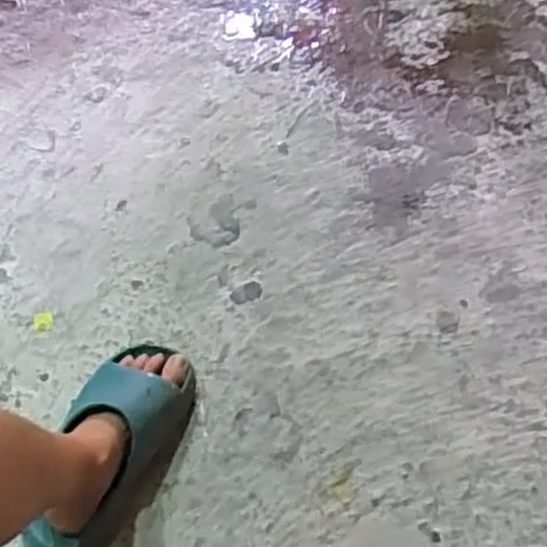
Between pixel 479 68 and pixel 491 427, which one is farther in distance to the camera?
pixel 479 68

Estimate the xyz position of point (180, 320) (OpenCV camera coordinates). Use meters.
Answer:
(-0.123, 0.058, 0.965)

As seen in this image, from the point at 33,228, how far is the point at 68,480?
466 mm

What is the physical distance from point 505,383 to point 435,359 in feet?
0.27

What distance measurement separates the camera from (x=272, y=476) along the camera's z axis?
0.86 metres

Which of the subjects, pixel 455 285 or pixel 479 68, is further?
pixel 479 68

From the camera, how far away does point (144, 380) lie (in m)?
0.83

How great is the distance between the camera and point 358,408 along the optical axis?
91.9 cm

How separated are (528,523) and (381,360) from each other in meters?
0.23

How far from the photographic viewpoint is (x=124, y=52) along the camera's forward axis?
1.27 meters

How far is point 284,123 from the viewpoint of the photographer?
1187 millimetres

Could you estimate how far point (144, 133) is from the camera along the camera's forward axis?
3.815 ft

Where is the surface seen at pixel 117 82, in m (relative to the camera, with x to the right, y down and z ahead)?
(-0.263, -0.322, 1.218)

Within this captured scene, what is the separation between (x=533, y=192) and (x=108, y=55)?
71.5 centimetres

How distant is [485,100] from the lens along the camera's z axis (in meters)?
1.25

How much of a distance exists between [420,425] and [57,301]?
0.47 metres

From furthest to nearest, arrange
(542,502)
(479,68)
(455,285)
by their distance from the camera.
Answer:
1. (479,68)
2. (455,285)
3. (542,502)

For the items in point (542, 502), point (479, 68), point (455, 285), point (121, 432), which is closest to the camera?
point (121, 432)

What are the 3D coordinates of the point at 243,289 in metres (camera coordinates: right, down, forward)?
(-0.044, 0.019, 1.003)

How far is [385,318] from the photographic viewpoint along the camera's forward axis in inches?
39.05

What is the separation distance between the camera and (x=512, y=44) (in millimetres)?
1342

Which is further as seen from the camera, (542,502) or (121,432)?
(542,502)

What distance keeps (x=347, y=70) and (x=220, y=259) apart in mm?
451
